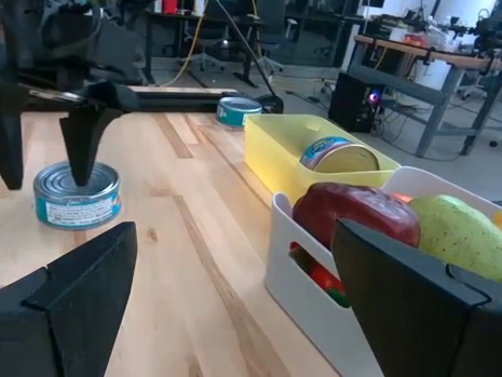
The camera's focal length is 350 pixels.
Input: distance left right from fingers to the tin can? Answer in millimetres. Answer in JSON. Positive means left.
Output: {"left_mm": 136}
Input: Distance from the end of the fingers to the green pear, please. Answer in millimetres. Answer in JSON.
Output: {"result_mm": 192}
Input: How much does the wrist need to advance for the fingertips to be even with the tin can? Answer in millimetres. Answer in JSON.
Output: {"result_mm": 210}
